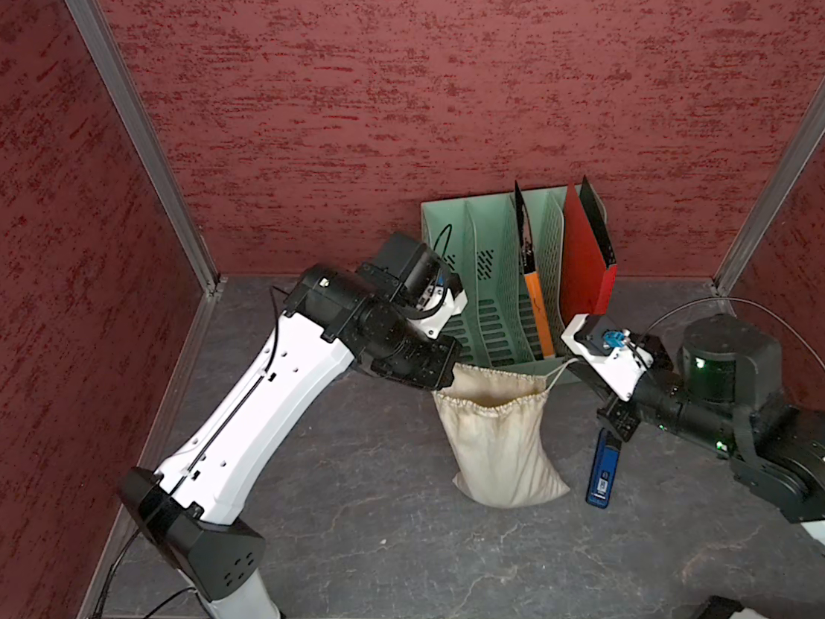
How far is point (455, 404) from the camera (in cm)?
66.7
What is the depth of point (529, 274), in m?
0.81
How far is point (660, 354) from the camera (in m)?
0.56
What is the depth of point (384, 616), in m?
0.80
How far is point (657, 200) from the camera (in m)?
1.10
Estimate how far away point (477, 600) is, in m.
0.81
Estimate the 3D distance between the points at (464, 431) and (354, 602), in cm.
33.7
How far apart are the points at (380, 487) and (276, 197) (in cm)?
61.3
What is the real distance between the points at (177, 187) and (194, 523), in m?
0.86
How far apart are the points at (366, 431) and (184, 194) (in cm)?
61.3
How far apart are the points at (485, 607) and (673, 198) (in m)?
0.85
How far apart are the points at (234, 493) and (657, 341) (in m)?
0.42
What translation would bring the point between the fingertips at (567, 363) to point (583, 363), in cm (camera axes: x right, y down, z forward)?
1.1, -0.2, -2.9
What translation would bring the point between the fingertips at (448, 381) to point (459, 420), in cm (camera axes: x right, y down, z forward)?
1.3, 4.8, -2.6
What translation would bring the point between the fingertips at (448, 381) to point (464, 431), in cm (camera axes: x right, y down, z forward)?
2.1, 6.5, -1.3
